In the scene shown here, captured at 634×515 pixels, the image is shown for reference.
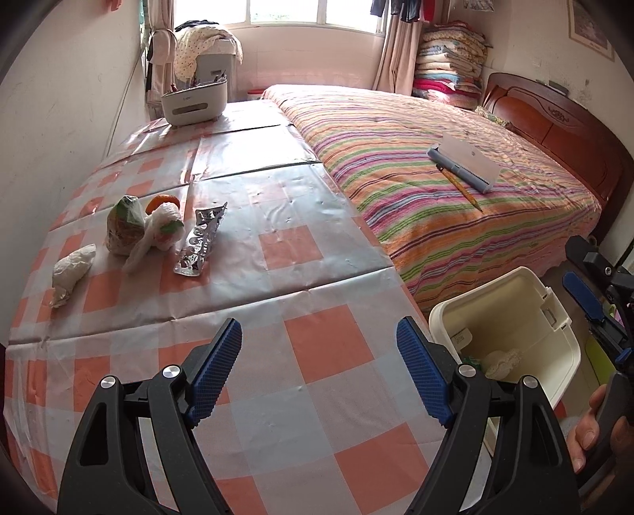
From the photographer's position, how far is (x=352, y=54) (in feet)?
6.360

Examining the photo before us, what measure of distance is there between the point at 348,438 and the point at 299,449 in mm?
33

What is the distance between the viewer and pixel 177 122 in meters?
0.547

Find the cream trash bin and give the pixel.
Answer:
(555, 357)

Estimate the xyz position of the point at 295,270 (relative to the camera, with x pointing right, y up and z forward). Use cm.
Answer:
(-2.2, -0.9, 23.0)

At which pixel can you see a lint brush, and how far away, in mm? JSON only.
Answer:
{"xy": [464, 164], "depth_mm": 408}

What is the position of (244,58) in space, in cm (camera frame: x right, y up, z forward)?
(-72.5, 199.3, 171.5)

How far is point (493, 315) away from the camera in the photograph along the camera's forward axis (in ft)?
0.938

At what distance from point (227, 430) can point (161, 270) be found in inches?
6.71

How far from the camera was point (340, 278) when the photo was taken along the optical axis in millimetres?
227

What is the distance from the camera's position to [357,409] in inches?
5.78

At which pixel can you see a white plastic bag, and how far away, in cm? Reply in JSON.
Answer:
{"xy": [158, 232], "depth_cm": 21.1}

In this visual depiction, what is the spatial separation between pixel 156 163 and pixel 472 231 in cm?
60.0

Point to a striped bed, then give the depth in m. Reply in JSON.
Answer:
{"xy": [456, 190], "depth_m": 0.367}

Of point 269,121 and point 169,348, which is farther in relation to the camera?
point 269,121

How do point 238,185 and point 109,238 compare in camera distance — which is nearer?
point 109,238

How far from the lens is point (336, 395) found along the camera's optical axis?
0.154 m

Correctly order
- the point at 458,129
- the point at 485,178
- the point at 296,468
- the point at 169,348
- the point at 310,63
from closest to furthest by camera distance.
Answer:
the point at 296,468, the point at 169,348, the point at 485,178, the point at 458,129, the point at 310,63

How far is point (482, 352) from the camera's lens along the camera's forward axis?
31.8cm

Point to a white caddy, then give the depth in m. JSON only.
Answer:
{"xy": [193, 103], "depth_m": 0.520}

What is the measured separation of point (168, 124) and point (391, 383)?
883mm

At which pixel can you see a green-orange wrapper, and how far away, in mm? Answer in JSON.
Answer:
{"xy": [124, 226], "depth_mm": 200}

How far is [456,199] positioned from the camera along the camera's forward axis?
1.132 feet
